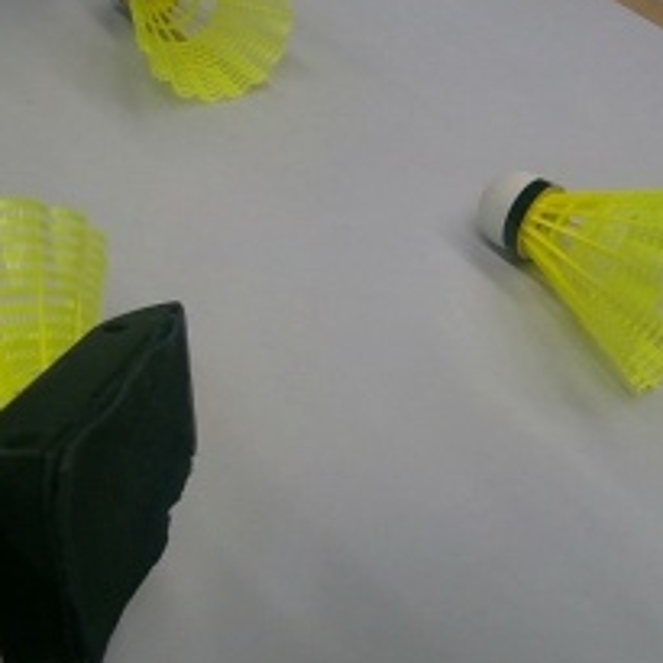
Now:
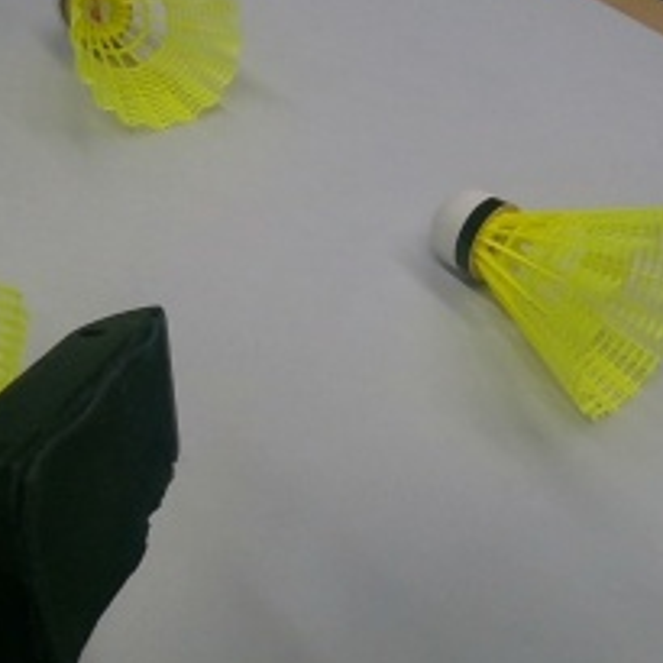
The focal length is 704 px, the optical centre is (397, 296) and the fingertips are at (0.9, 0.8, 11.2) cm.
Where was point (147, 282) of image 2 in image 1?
[200, 248]
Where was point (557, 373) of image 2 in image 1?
[604, 348]
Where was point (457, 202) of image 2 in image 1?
[505, 182]
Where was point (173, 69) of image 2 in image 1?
[221, 45]
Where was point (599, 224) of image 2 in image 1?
[650, 205]
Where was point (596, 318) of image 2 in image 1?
[639, 298]
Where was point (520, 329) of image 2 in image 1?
[567, 305]
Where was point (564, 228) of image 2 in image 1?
[615, 208]
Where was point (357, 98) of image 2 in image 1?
[399, 83]
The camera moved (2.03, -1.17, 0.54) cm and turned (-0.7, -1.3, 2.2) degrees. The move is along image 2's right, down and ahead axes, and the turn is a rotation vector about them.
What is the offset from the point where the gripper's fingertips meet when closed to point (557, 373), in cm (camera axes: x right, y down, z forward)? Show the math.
In image 1: (604, 348)
Lens distortion: small
Corrected for the turn = (604, 348) rotated by (0.7, 1.3, -2.2) degrees = (623, 331)
Shift in x = 623 - 557 = 66 px
Pixels from centre = 623 - 397 = 226 px
Depth = (focal length * move right - pixels from centre * move ahead) / shift = (704 * 2.03 - 226 * 0.54) / 66 = (1429.12 - 122.04) / 66 = 1307.08 / 66 = 19.8 cm
Right of the camera = (x - centre x) * depth / focal length = (557 - 397) * 19.8 / 704 = 4.5 cm
Down from the camera = (y - centre y) * depth / focal length = (373 - 296) * 19.8 / 704 = 2.2 cm
Offset = (right, down, depth) - fingertips = (4.5, 2.2, 19.8) - (0.9, 0.8, 11.2) = (3.6, 1.4, 8.6) cm
Would the fingertips close on that exact spot? no
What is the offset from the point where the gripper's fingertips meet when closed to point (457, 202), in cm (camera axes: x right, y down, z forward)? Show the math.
In image 1: (505, 182)
Lens distortion: small
Corrected for the turn = (505, 182) rotated by (0.7, 1.3, -2.2) degrees = (517, 168)
Shift in x = 517 - 457 = 60 px
Pixels from centre = 517 - 397 = 120 px
Depth = (focal length * move right - pixels from centre * move ahead) / shift = (704 * 2.03 - 120 * 0.54) / 60 = (1429.12 - 64.8) / 60 = 1364.32 / 60 = 22.7 cm
Right of the camera = (x - centre x) * depth / focal length = (457 - 397) * 22.7 / 704 = 1.9 cm
Down from the camera = (y - centre y) * depth / focal length = (202 - 296) * 22.7 / 704 = -3.0 cm
Offset = (right, down, depth) - fingertips = (1.9, -3.0, 22.7) - (0.9, 0.8, 11.2) = (1.0, -3.8, 11.5) cm
Would the fingertips close on that exact spot? no
